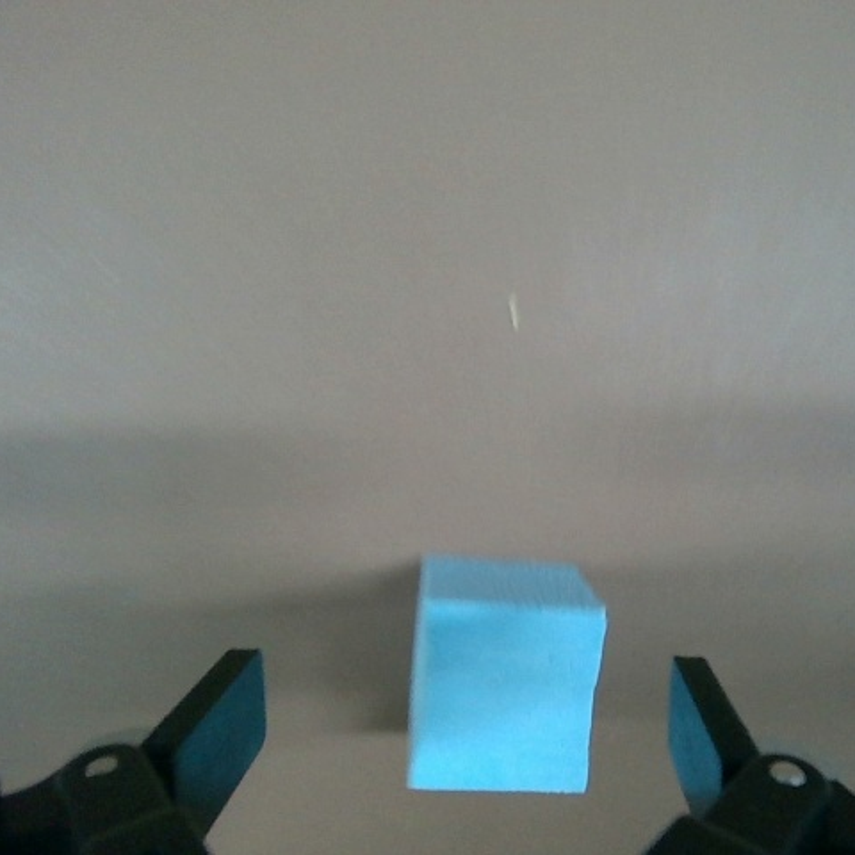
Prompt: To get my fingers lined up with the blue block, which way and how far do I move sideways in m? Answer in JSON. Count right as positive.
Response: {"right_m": 0.01}

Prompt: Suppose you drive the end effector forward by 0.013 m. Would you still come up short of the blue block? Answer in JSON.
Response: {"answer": true}

